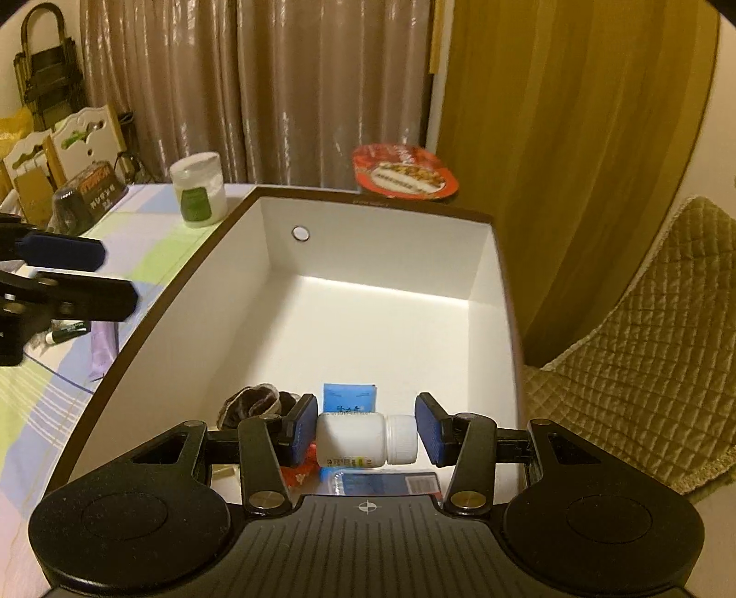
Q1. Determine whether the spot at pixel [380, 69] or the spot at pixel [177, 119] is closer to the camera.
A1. The spot at pixel [380, 69].

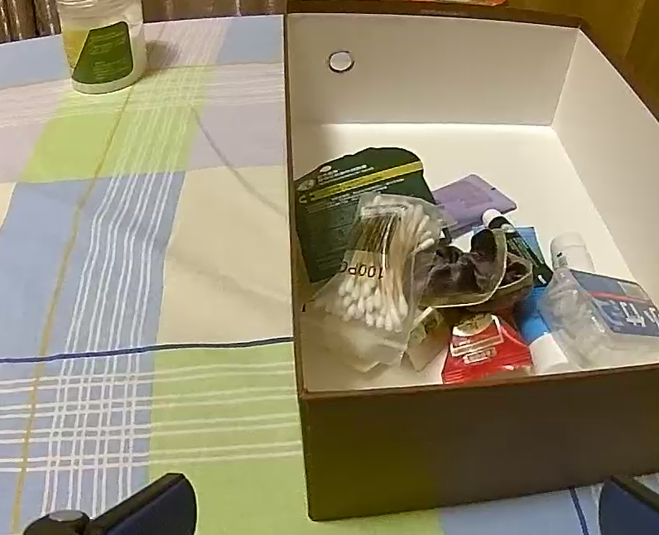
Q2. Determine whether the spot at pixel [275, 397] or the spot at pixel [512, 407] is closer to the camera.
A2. The spot at pixel [512, 407].

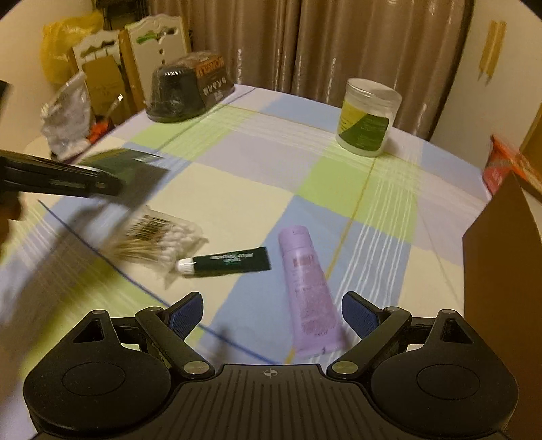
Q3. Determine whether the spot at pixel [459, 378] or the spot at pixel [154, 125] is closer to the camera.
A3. The spot at pixel [459, 378].

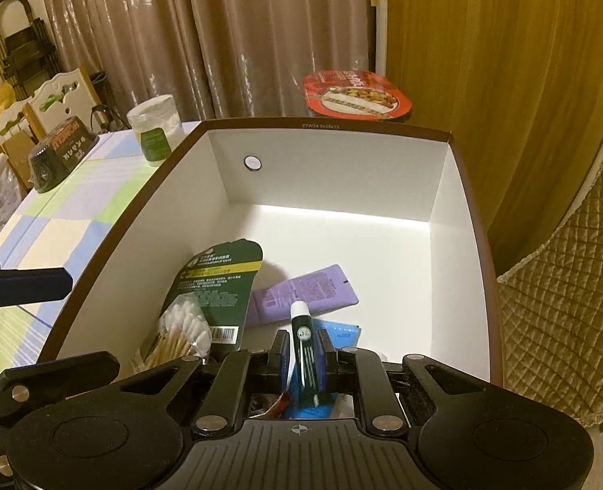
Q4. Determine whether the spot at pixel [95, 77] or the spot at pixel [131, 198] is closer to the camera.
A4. The spot at pixel [131, 198].

